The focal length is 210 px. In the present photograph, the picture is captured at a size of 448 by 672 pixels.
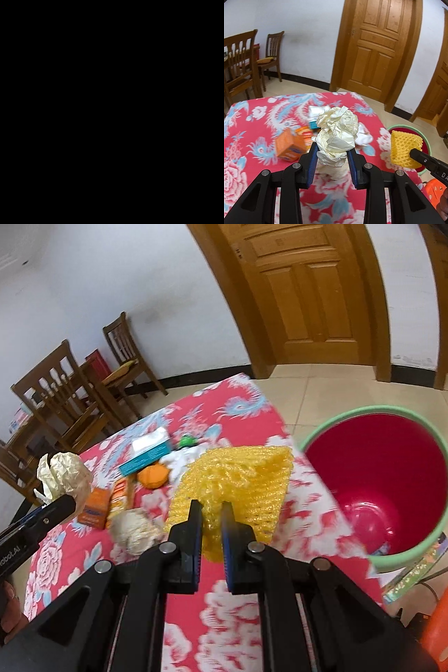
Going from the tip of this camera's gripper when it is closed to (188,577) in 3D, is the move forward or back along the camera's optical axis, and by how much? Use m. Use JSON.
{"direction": "back", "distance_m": 0.063}

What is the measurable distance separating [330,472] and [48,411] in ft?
4.35

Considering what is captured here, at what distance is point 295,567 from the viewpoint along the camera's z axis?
0.228 ft

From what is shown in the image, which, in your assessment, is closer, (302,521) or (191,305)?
(302,521)

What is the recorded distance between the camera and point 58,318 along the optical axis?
174.6 cm

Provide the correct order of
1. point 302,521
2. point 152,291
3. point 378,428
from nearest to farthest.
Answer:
1. point 302,521
2. point 378,428
3. point 152,291

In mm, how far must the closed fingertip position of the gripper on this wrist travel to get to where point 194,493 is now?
16

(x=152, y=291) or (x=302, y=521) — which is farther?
(x=152, y=291)

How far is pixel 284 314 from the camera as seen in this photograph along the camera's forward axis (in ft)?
4.05

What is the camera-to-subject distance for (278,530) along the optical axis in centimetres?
19.3

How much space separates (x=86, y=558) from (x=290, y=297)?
5.298 feet

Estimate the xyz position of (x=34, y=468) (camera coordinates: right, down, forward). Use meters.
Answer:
(-1.164, 0.121, 0.919)

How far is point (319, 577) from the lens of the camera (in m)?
0.06

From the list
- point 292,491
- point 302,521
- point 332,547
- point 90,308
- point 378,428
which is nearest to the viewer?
point 332,547

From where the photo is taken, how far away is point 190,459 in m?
0.26

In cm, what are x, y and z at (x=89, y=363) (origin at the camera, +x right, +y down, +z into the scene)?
(-90.8, -58.6, 115.5)

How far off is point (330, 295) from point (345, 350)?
404mm

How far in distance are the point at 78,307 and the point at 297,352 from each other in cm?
231.5

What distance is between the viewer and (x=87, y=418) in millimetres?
1109

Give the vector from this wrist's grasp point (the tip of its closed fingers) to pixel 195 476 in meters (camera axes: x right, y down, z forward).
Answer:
(-0.013, -0.020, 0.015)

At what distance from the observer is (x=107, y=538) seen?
258 mm

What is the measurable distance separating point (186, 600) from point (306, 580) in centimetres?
16.1

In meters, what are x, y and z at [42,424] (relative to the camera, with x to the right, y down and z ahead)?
(-0.988, -0.140, 0.841)

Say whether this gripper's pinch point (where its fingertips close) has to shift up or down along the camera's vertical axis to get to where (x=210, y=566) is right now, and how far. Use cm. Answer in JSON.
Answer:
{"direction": "down", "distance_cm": 8.0}

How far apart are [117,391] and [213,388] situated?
56.58 inches

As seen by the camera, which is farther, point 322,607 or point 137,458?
point 137,458

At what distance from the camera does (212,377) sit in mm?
1738
